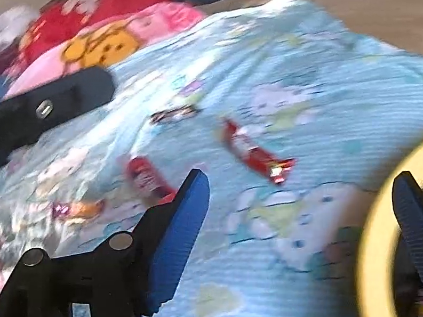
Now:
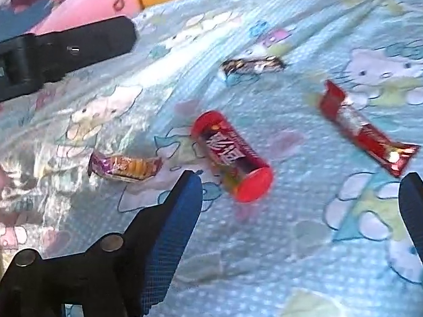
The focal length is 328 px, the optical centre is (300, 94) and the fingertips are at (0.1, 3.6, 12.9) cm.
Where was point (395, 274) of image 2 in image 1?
[283, 265]
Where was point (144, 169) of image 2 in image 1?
[92, 210]
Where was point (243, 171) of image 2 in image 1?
[159, 198]
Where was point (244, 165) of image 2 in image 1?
[159, 193]
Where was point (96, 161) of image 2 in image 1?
[57, 210]
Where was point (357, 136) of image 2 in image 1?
[247, 159]
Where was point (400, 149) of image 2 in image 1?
[281, 164]
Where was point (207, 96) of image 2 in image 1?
[139, 146]
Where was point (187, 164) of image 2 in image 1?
[126, 201]
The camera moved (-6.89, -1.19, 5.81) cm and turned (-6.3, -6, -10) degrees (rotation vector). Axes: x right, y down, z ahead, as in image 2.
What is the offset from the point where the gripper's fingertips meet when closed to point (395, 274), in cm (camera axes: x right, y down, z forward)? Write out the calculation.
Same point in image 1: (283, 265)
Lens distortion: too large to triangulate
Depth ≈ 17.8 cm
Right of the camera ≈ 6.0 cm
Down from the camera ≈ 11.4 cm
Offset = (right, down, depth) − fingertips = (6.0, 11.4, 17.8) − (0.1, 3.6, 12.9) = (5.9, 7.8, 4.9) cm
Between the fingers? no
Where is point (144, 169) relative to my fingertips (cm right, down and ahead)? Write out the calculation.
Same point in image 1: (92, 210)
Lens distortion: too large to triangulate
Depth ≈ 25.7 cm
Right of the camera ≈ -13.6 cm
Down from the camera ≈ 6.6 cm
Offset = (right, down, depth) − fingertips = (-13.6, 6.6, 25.7) − (0.1, 3.6, 12.9) = (-13.7, 3.0, 12.8) cm
Between the fingers? no
